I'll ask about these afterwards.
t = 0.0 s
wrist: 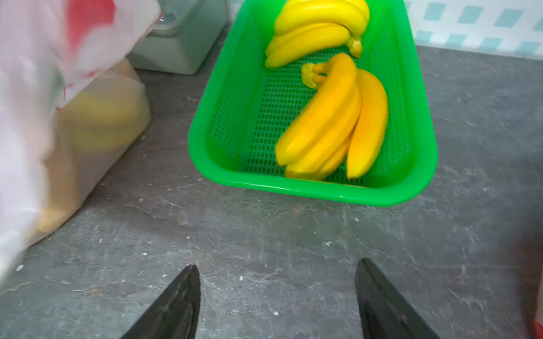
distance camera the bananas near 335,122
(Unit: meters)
0.273 m
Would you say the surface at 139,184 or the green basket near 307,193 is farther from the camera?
The surface at 139,184
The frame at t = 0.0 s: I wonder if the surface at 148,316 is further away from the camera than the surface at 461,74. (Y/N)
N
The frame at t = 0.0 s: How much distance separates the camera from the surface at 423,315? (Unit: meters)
0.249 m
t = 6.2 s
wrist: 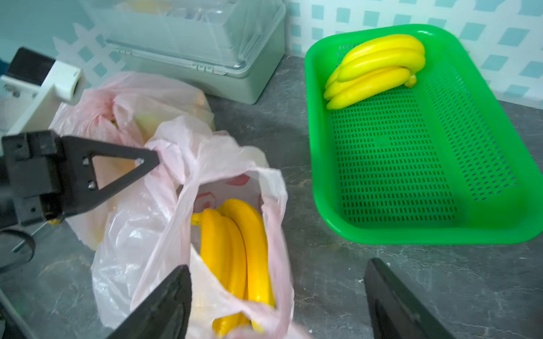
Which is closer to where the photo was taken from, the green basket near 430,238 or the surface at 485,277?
The green basket near 430,238
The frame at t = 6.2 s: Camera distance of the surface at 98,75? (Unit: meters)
0.659 m
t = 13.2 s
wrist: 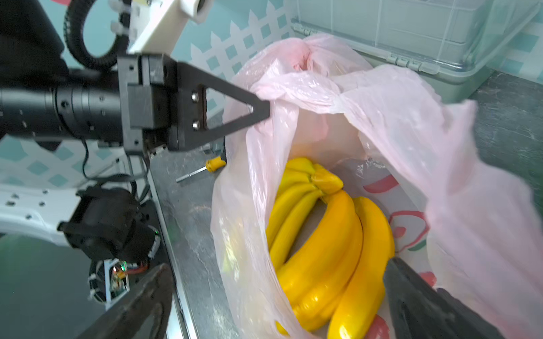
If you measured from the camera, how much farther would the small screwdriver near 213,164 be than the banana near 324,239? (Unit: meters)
0.227 m
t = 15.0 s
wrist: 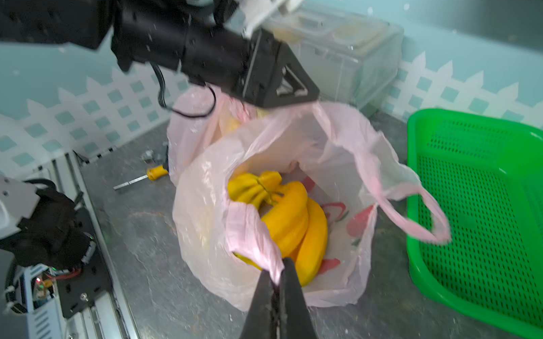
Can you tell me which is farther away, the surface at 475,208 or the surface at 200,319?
The surface at 475,208
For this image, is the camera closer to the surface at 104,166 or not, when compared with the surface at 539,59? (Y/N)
N
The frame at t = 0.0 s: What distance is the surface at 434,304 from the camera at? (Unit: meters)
0.252 m
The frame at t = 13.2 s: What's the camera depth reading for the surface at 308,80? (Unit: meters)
0.186 m
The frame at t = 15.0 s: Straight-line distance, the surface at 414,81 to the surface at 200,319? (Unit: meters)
0.682 m
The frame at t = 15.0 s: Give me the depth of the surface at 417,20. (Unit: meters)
0.500 m
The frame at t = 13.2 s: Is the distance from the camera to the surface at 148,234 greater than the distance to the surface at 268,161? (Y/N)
Y
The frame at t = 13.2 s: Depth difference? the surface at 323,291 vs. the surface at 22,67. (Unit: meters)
0.116 m
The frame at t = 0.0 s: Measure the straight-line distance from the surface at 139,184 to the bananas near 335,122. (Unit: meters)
0.307 m
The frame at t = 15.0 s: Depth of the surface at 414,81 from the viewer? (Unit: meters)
0.577 m
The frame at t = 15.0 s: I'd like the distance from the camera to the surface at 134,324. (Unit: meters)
0.376 m
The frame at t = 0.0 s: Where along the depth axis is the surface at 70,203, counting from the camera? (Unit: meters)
0.323 m
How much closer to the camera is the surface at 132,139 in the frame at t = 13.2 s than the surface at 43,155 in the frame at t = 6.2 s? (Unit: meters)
0.027 m
